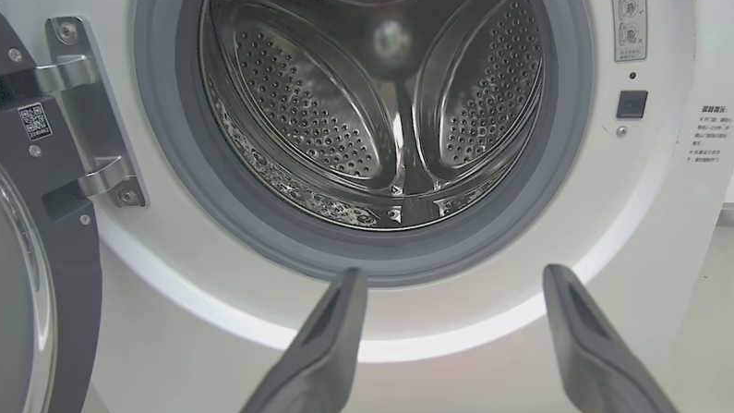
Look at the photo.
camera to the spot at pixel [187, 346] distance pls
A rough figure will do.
approx. 428 millimeters
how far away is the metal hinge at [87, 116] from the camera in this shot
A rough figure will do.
approx. 359 millimeters
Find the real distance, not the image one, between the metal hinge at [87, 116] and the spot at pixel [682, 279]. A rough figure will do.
approx. 499 millimeters
